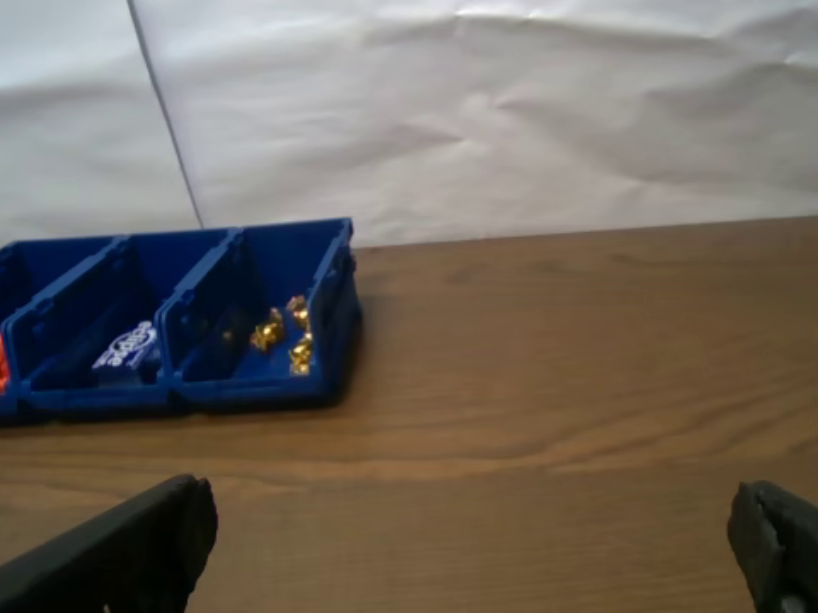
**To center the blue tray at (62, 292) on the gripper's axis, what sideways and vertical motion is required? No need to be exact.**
12in to the left and 4in down

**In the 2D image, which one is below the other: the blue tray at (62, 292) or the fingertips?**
the fingertips

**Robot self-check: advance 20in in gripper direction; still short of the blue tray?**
no

